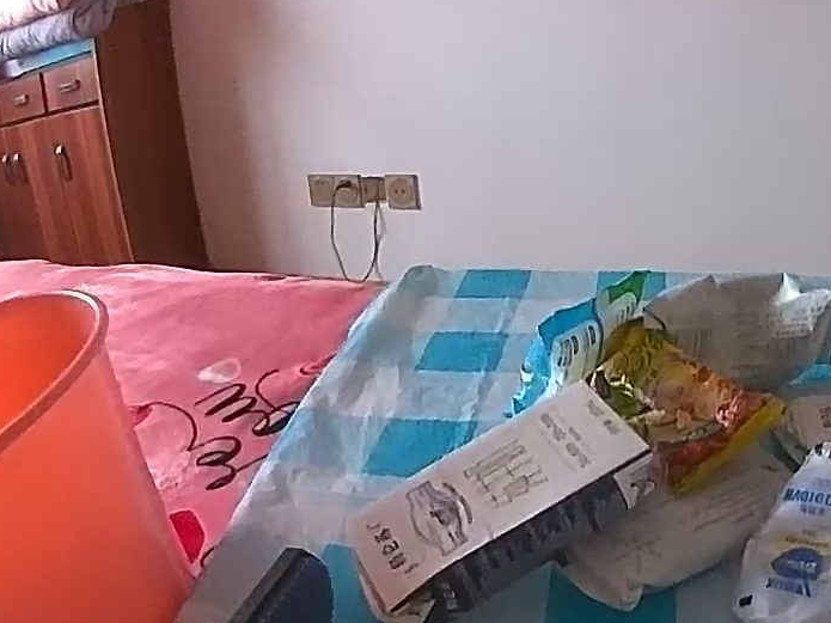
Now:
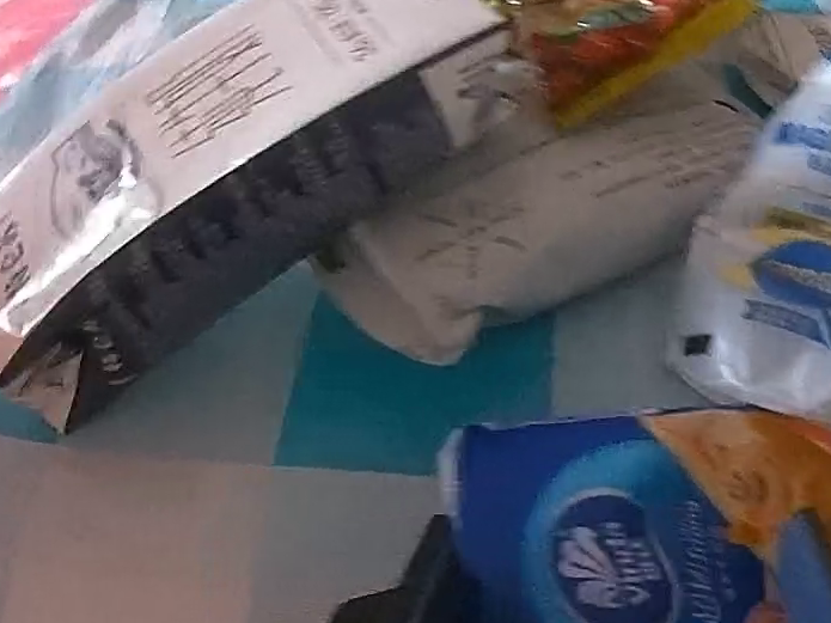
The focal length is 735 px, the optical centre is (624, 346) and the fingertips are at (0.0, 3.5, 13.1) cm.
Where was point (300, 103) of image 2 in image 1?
[555, 488]
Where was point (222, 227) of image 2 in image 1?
[523, 545]
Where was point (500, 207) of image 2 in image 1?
[649, 535]
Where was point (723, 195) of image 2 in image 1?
[760, 528]
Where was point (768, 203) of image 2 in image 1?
[781, 531]
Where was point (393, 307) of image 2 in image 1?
[601, 584]
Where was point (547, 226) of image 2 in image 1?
[673, 546]
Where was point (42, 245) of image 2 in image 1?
[412, 545]
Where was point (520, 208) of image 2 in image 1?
[660, 536]
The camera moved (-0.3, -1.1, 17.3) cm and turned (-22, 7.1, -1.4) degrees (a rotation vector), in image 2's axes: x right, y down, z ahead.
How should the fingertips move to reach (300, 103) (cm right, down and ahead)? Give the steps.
Match in image 1: (555, 488)
Lens distortion: too large to triangulate
Estimated depth ≈ 13.4 cm
Right of the camera ≈ -6.6 cm
Down from the camera ≈ -5.0 cm
Offset = (right, down, depth) − fingertips = (-6.6, -5.0, 13.4) − (0.0, 3.5, 13.1) = (-6.6, -8.5, 0.3) cm
Between the fingers? no
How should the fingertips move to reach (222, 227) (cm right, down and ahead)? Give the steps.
Match in image 1: (523, 545)
Lens distortion: too large to triangulate
Estimated depth ≈ 12.9 cm
Right of the camera ≈ -8.0 cm
Down from the camera ≈ -2.4 cm
Offset = (right, down, depth) − fingertips = (-8.0, -2.4, 12.9) − (0.0, 3.5, 13.1) = (-8.0, -5.9, -0.2) cm
Between the fingers? no
